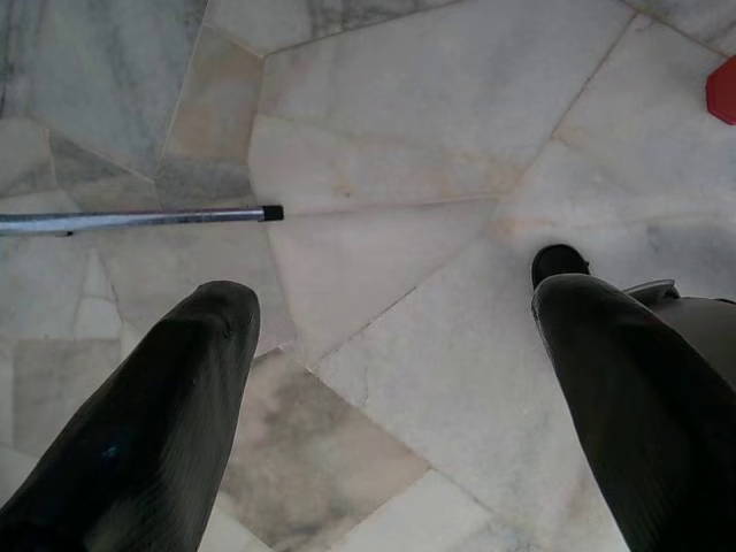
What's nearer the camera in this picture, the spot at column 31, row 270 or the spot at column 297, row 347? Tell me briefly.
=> Should be the spot at column 297, row 347.
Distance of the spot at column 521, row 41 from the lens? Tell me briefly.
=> Depth: 58.8 centimeters.
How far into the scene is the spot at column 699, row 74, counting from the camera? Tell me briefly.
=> 54.8 centimeters or so.
